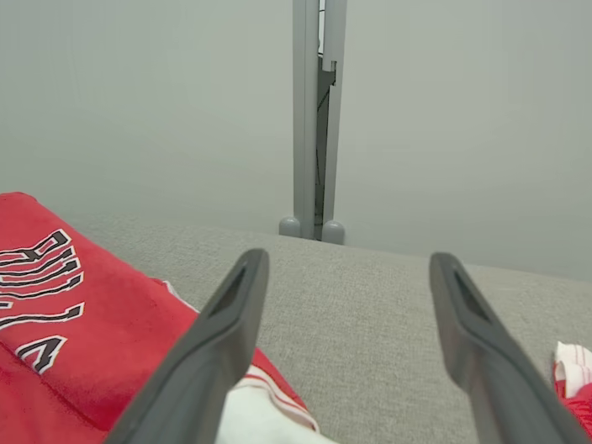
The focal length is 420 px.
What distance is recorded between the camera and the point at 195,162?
737 mm

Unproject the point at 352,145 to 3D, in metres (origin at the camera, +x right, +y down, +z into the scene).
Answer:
(0.092, -0.124, 0.662)

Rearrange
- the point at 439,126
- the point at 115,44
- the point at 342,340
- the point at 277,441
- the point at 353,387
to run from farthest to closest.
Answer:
1. the point at 115,44
2. the point at 439,126
3. the point at 342,340
4. the point at 353,387
5. the point at 277,441

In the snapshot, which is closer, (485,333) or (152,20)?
(485,333)

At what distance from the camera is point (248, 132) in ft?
2.272

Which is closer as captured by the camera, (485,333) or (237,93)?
(485,333)

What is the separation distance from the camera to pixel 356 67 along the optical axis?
616mm

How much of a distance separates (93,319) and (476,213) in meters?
0.571

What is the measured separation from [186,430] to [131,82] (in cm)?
73.7

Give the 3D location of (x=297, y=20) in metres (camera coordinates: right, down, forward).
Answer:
(0.003, -0.290, 0.609)

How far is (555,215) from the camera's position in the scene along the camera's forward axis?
23.80 inches

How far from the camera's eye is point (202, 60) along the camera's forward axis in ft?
2.191

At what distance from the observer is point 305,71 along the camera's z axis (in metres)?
0.634

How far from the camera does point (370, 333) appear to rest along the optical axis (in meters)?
0.281

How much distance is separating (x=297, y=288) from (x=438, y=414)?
0.152 meters

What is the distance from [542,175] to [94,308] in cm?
60.8

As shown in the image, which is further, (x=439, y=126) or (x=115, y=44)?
(x=115, y=44)

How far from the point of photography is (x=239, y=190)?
28.99 inches

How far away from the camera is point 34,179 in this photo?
84.4 cm

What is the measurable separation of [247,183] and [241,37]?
22.6cm

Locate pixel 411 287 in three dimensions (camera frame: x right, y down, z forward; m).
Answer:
(0.098, 0.055, 0.340)

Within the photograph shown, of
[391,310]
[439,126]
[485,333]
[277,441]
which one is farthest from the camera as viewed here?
[439,126]

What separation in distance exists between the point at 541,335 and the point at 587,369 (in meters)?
0.055
